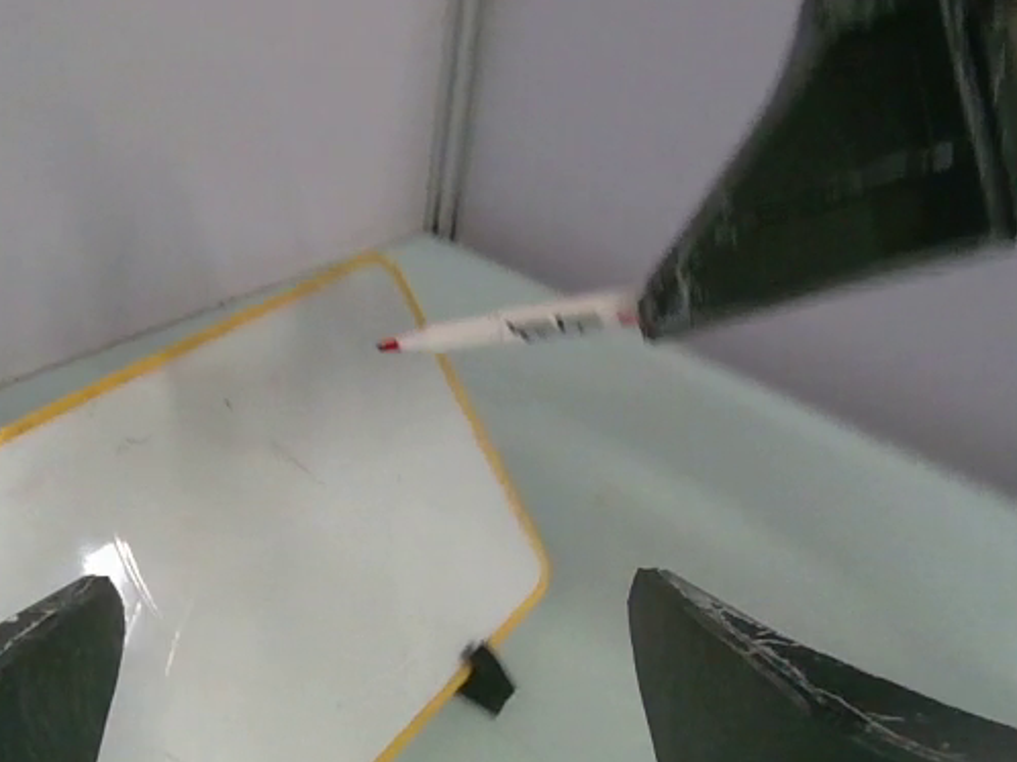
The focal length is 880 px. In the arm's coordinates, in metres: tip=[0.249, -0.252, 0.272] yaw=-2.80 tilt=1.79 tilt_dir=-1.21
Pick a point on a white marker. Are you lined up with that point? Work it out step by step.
White marker: at (597, 311)
Spot straight below the gripper: below the picture
Error right in the picture ≈ 0.058 m
Error up in the picture ≈ 0.108 m
Picture right, in the arm's axes = (cos(yaw), sin(yaw)) = (cos(-2.80), sin(-2.80)) = (-0.942, -0.335)
Picture up, in the arm's axes = (-sin(yaw), cos(yaw)) = (0.335, -0.942)
Move = error right * picture right + error up * picture up = 0.058 * (-0.942, -0.335) + 0.108 * (0.335, -0.942) = (-0.018, -0.121) m
Goal = tip + move = (0.249, -0.252) + (-0.018, -0.121) = (0.231, -0.373) m
Distance to move = sqrt((-0.018)^2 + (-0.121)^2) = 0.122 m
Lined up (within 0.02 m)? 0.122 >= 0.02, so no
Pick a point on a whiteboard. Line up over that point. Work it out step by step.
Whiteboard: at (266, 479)
Spot straight below the gripper: below the picture
Error right in the picture ≈ -0.043 m
Error up in the picture ≈ 0.206 m
Picture right, in the arm's axes = (cos(yaw), sin(yaw)) = (cos(-2.80), sin(-2.80)) = (-0.942, -0.335)
Picture up, in the arm's axes = (-sin(yaw), cos(yaw)) = (0.335, -0.942)
Move = error right * picture right + error up * picture up = -0.043 * (-0.942, -0.335) + 0.206 * (0.335, -0.942) = (0.110, -0.180) m
Goal = tip + move = (0.249, -0.252) + (0.110, -0.180) = (0.359, -0.432) m
Distance to move = sqrt(0.110^2 + (-0.180)^2) = 0.211 m
Lined up already (within 0.02 m)? 0.211 >= 0.02, so no
